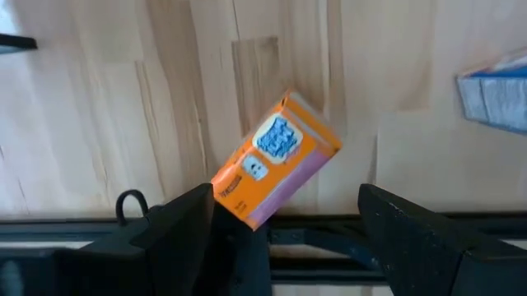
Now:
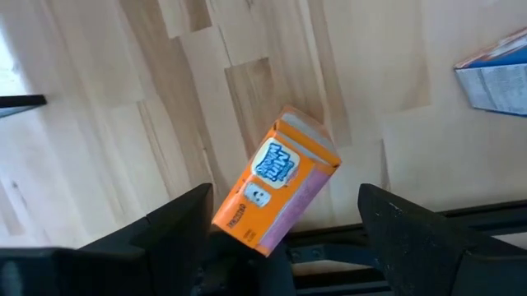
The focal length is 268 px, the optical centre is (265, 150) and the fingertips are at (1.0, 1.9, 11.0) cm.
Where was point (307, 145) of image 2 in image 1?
[312, 124]
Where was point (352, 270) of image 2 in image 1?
[327, 258]
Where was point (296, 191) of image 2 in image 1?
[293, 169]
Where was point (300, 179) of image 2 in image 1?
[299, 158]
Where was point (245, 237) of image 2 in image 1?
[237, 208]
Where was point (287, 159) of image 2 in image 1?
[290, 136]
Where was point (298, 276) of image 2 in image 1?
[274, 257]
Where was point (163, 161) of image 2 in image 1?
[155, 128]
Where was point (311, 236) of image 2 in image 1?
[293, 220]
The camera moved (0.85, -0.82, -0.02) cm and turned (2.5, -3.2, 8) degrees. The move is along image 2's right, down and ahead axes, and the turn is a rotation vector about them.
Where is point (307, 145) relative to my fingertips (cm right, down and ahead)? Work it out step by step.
In image 1: (312, 124)
Lens distortion: small
Without the rotation = (312, 124) rotated by (-2.5, 3.2, -8) degrees = (324, 128)
Parallax in x = 324 − 307 = 17 px
Pixels from centre = 324 − 265 = 59 px
Depth = (focal length × move right − pixels from centre × move ahead) ÷ parallax = (268 × 0.85 − 59 × (-0.02)) ÷ 17 = (227.8 − (-1.18)) ÷ 17 = 228.98 ÷ 17 = 13.5 cm
Right of the camera = (x − centre x) × depth ÷ focal length = (307 − 265) × 13.5 ÷ 268 = 2.1 cm
Down from the camera = (y − centre y) × depth ÷ focal length = (145 − 150) × 13.5 ÷ 268 = -0.3 cm
From the fingertips = (right, down, depth) − fingertips = (2.1, -0.3, 13.5) − (1.0, 1.9, 11.0) = (1.1, -2.2, 2.5) cm
Between the fingers? no
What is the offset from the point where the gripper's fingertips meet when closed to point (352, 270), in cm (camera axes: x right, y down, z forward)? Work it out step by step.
In image 1: (327, 258)
Lens distortion: small
Without the rotation = (327, 258) rotated by (-2.5, 3.2, -8) degrees = (360, 263)
Parallax in x = 360 − 352 = 8 px, too small to triangulate
Depth by eye ≈ 27.6 cm
Right of the camera ≈ 9.0 cm
Down from the camera ≈ 12.6 cm
From the fingertips = (right, down, depth) − fingertips = (9.0, 12.6, 27.6) − (1.0, 1.9, 11.0) = (8.0, 10.7, 16.6) cm
Between the fingers? no
